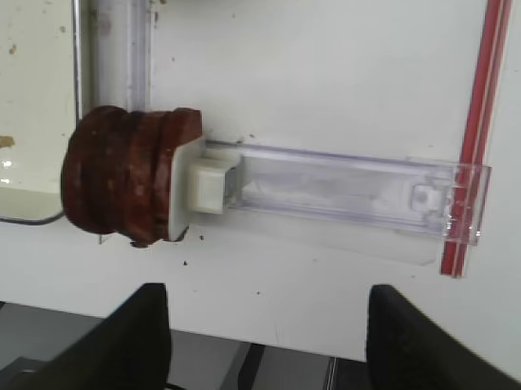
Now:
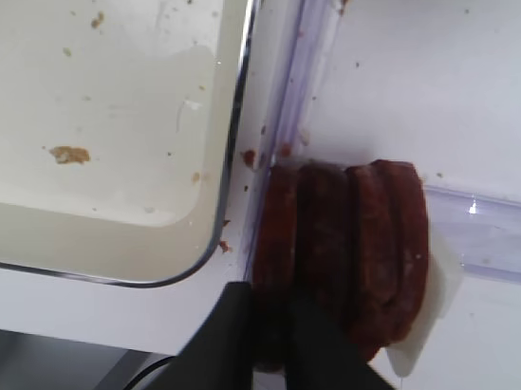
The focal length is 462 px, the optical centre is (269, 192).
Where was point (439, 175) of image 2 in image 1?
[252, 135]
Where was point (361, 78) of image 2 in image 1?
[178, 67]
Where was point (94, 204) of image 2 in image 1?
[18, 178]
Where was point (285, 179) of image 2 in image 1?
[92, 112]
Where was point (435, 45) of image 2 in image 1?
[219, 39]
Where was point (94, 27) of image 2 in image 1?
[11, 53]
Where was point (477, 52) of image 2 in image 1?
[249, 41]
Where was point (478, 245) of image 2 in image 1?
[296, 191]
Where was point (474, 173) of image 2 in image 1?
[274, 130]
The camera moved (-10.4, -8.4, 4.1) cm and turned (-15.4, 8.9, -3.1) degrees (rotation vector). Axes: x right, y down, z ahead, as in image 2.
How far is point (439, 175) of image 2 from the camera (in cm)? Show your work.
In image 1: (252, 135)
Lens distortion: small
Without the rotation = (252, 135) rotated by (15.4, -8.9, 3.1) degrees = (182, -4)
Parallax in x = 182 − 439 = -257 px
Pixels from centre = 182 − 269 = -87 px
Depth = (focal length × move right − pixels from centre × move ahead) ÷ parallax = (462 × (-10.4) − (-87) × 4.1) ÷ (-257) = (-4804.8 − (-356.7)) ÷ (-257) = -4448.1 ÷ (-257) = 17.3 cm
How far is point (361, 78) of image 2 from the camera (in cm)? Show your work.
In image 1: (178, 67)
Lens distortion: small
Without the rotation = (178, 67) rotated by (15.4, -8.9, 3.1) degrees = (95, -99)
Parallax in x = 95 − 361 = -266 px
Pixels from centre = 95 − 269 = -174 px
Depth = (focal length × move right − pixels from centre × move ahead) ÷ parallax = (462 × (-10.4) − (-174) × 4.1) ÷ (-266) = (-4804.8 − (-713.4)) ÷ (-266) = -4091.4 ÷ (-266) = 15.4 cm
